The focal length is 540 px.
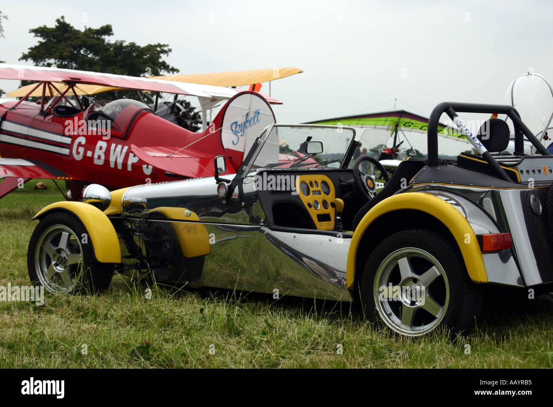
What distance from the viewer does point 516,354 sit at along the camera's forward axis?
2910mm

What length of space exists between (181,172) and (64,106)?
160 inches

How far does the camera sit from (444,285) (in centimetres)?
309

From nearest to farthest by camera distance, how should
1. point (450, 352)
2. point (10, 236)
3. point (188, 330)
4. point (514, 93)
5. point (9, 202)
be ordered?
point (450, 352) < point (188, 330) < point (10, 236) < point (514, 93) < point (9, 202)

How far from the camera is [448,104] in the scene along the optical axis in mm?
3377

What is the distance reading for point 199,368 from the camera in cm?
293

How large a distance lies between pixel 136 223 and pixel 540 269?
3.25m

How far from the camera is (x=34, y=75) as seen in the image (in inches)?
480

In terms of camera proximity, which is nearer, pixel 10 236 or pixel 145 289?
pixel 145 289

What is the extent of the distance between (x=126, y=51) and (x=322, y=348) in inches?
1553

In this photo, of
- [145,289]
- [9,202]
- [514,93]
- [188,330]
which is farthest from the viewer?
[9,202]

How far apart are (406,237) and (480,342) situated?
2.32ft

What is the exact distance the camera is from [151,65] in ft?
128

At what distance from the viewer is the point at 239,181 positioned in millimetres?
4191

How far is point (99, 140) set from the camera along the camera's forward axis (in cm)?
1090

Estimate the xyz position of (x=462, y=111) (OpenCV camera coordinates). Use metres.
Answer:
(1.24, -0.61, 3.56)

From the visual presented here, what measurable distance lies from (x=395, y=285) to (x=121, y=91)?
1260 inches

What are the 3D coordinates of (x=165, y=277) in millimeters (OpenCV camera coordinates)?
(-942, 625, 4543)

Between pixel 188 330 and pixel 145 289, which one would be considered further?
pixel 145 289

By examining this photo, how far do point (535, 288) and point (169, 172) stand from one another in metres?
7.45

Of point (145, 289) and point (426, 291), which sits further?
point (145, 289)

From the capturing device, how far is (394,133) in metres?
22.0

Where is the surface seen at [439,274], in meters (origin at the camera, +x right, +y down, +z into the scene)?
(0.90, 0.39, 2.97)
